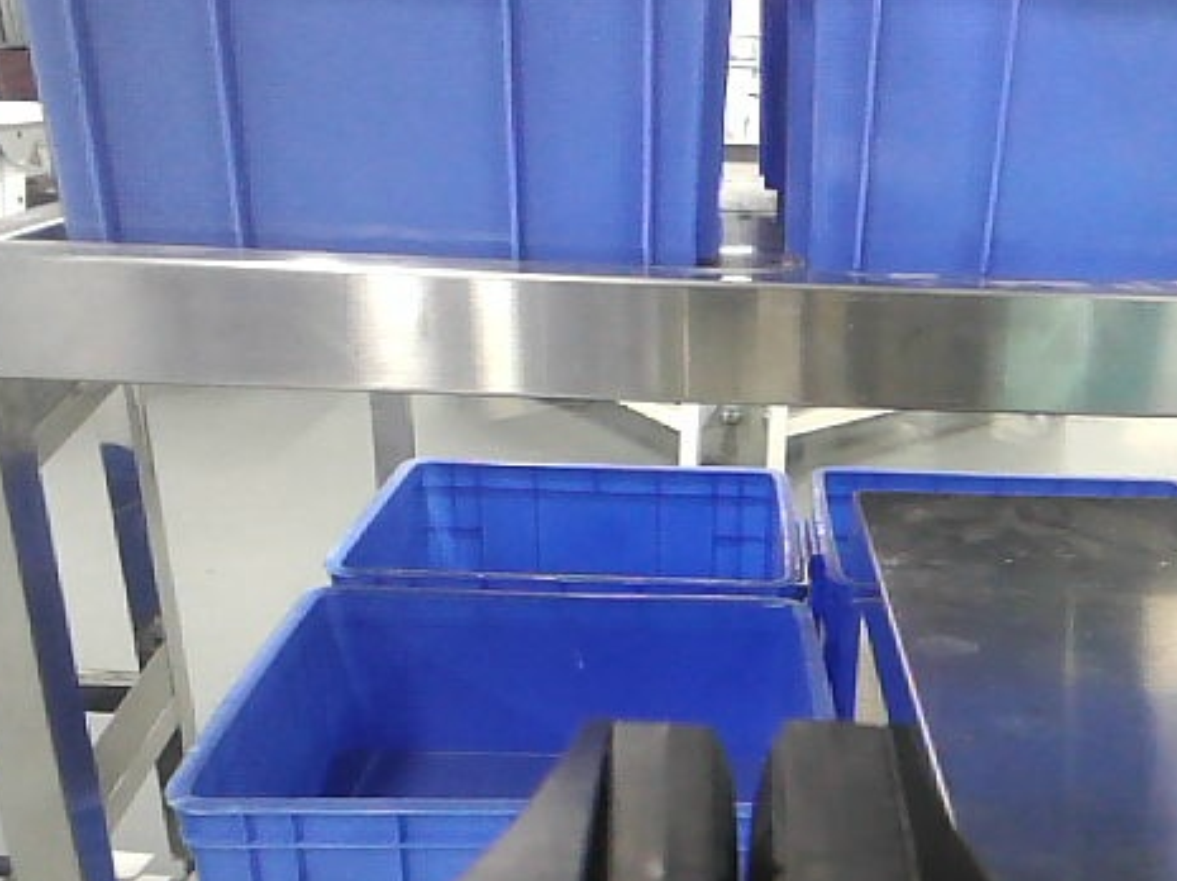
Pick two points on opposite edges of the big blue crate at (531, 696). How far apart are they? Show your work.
Actual size ~ 47.9 cm
Opposite edges: (191, 847), (749, 600)
Apparent size = sqrt((749 - 191)**2 + (847 - 600)**2) = 610 px
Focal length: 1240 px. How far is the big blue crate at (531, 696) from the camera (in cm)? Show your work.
Distance from the camera = focal length * actual size / apparent size = 1240 * 47.9 / 610 = 97.4 cm
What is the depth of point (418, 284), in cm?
59.1
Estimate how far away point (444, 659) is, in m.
1.065
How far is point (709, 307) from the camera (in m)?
0.595
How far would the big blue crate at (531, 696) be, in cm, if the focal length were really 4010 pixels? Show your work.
Distance from the camera = focal length * actual size / apparent size = 4010 * 47.9 / 610 = 314.9 cm
